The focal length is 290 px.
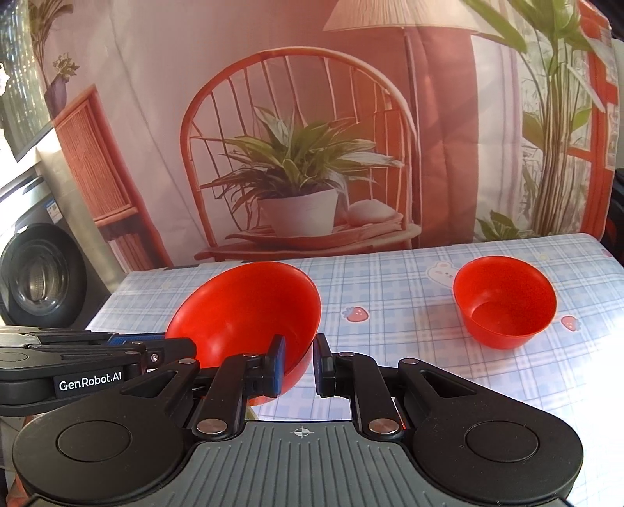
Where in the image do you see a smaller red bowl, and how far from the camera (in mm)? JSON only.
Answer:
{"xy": [505, 302], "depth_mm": 275}

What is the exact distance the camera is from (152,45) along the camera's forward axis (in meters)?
0.339

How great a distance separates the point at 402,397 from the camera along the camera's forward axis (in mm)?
80

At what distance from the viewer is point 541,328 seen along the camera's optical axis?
0.623ft

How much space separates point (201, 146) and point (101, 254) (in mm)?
1104

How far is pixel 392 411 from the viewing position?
62mm

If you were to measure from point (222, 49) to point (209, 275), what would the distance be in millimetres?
382

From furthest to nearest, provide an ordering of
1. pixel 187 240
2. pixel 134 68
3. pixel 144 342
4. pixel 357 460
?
1. pixel 187 240
2. pixel 134 68
3. pixel 144 342
4. pixel 357 460

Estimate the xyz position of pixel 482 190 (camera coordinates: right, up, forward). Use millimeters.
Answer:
(337, 149, 445)

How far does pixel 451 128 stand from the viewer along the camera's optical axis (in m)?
0.387

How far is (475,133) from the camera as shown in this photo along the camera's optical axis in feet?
1.254

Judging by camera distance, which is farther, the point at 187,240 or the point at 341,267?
the point at 187,240

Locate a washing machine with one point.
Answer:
(39,273)

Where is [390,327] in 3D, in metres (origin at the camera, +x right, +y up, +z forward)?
(0.102, -0.062, 0.312)

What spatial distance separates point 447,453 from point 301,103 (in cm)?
46.3

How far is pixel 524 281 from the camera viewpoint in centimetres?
25.3

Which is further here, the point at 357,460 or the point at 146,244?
the point at 146,244

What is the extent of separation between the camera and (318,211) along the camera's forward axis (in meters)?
0.516
